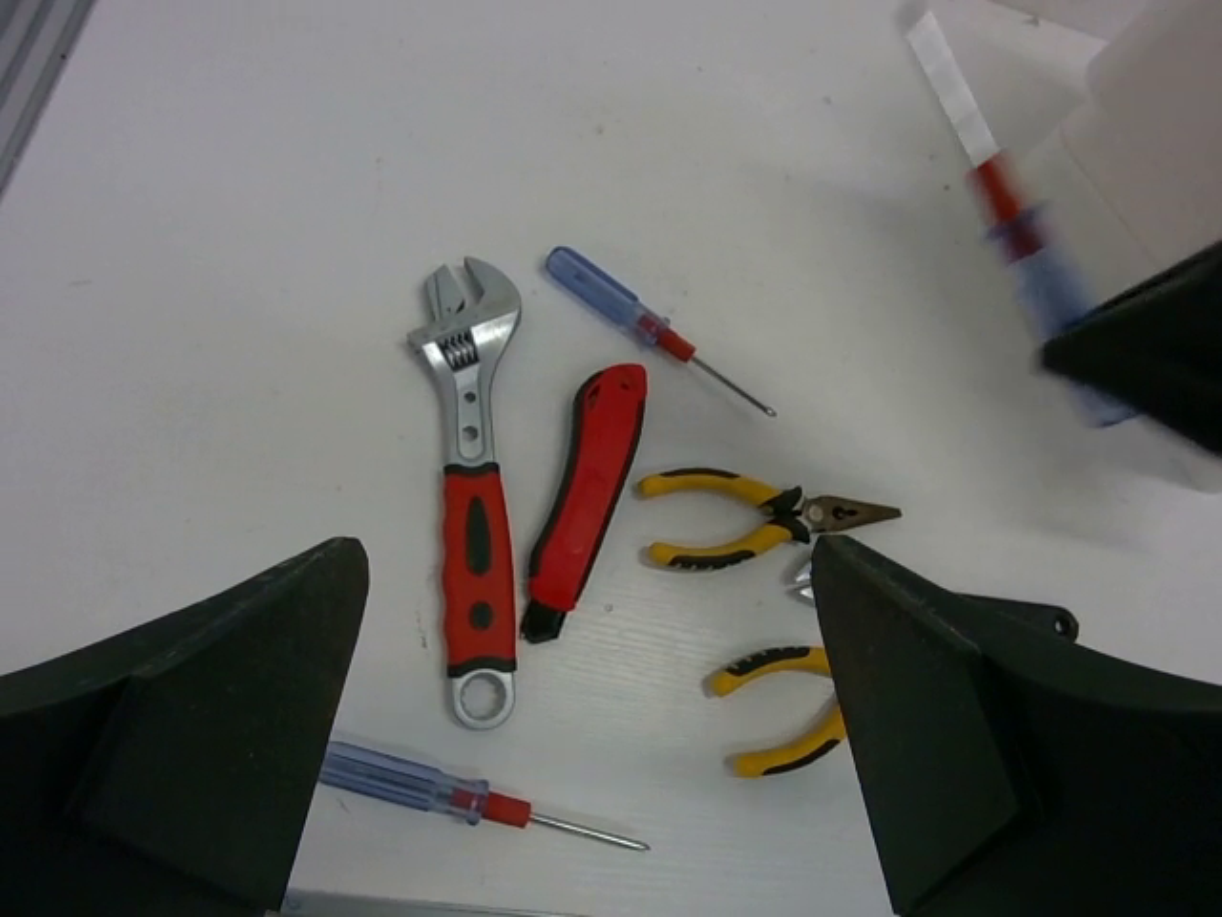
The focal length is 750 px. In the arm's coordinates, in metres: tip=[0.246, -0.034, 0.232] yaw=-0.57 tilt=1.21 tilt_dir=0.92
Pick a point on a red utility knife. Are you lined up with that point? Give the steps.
Red utility knife: pixel (589, 488)
Spot straight below the gripper: (504, 644)
Offset right in the image ≈ 0.039 m
Offset up in the image ≈ 0.081 m
Image right, in the arm's axes = (cos(yaw), sin(yaw)) = (cos(-0.57), sin(-0.57)) = (0.842, -0.540)
Image up, in the arm's axes = (-sin(yaw), cos(yaw)) = (0.540, 0.842)
Move = offset right × image right + offset up × image up = 0.039 × (0.842, -0.540) + 0.081 × (0.540, 0.842) = (0.077, 0.047) m
New position = tip + move = (0.246, -0.034) + (0.077, 0.047) = (0.323, 0.013) m
Distance to move = √(0.077² + 0.047²) = 0.090 m
Lined up (within 0.02 m)? 0.090 ≥ 0.02, so no
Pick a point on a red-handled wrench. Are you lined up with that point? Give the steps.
Red-handled wrench: pixel (474, 537)
Spot straight below the gripper: (504, 644)
Offset right in the image ≈ -0.018 m
Offset up in the image ≈ 0.052 m
Image right, in the arm's axes = (cos(yaw), sin(yaw)) = (cos(-0.57), sin(-0.57)) = (0.842, -0.540)
Image up, in the arm's axes = (-sin(yaw), cos(yaw)) = (0.540, 0.842)
Move = offset right × image right + offset up × image up = -0.018 × (0.842, -0.540) + 0.052 × (0.540, 0.842) = (0.013, 0.054) m
New position = tip + move = (0.246, -0.034) + (0.013, 0.054) = (0.259, 0.020) m
Distance to move = √(0.013² + 0.054²) = 0.056 m
Lined up (within 0.02 m)? 0.056 ≥ 0.02, so no
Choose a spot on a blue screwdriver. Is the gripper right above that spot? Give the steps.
Blue screwdriver: pixel (621, 316)
Spot straight below the gripper: (504, 644)
Offset right in the image ≈ 0.059 m
Offset up in the image ≈ 0.189 m
Image right, in the arm's axes = (cos(yaw), sin(yaw)) = (cos(-0.57), sin(-0.57)) = (0.842, -0.540)
Image up, in the arm's axes = (-sin(yaw), cos(yaw)) = (0.540, 0.842)
Move = offset right × image right + offset up × image up = 0.059 × (0.842, -0.540) + 0.189 × (0.540, 0.842) = (0.152, 0.127) m
New position = tip + move = (0.246, -0.034) + (0.152, 0.127) = (0.398, 0.093) m
Distance to move = √(0.152² + 0.127²) = 0.198 m
Lined up (within 0.02 m)? 0.198 ≥ 0.02, so no
